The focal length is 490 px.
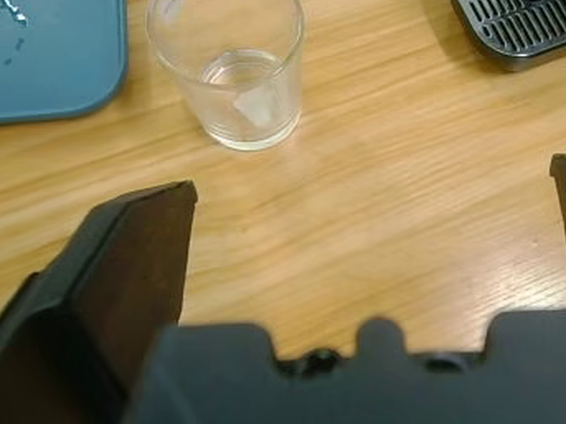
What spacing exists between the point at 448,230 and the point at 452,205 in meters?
0.016

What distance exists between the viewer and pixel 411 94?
1.029 ft

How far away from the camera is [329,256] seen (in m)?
0.290

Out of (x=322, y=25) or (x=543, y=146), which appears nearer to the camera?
(x=543, y=146)

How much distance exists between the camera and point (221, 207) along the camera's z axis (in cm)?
30.1

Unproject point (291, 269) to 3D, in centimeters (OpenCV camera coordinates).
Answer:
(0.5, 3.4, 28.9)

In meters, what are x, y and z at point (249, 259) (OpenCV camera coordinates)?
(-0.019, 0.028, 0.292)

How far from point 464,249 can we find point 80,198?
228 mm

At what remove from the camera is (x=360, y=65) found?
32.1 cm

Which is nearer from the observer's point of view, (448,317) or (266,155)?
(448,317)

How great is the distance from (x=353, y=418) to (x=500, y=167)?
0.287 metres

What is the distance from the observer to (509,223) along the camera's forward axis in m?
0.288

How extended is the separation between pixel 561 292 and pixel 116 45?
316 millimetres

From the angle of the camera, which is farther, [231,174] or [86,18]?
[86,18]

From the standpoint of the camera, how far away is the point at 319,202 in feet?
0.979

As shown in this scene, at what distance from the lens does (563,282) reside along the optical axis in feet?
0.907

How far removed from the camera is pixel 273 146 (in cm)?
30.8

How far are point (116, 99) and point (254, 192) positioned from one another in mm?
103

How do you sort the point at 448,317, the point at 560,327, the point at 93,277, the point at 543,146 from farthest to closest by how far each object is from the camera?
the point at 543,146 → the point at 448,317 → the point at 93,277 → the point at 560,327

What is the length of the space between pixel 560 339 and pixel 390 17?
1.046 feet

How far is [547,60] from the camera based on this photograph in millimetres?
307

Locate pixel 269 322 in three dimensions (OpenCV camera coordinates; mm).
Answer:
(-7, 63, 282)

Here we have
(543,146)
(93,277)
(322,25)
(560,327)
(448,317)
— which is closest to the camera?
(560,327)
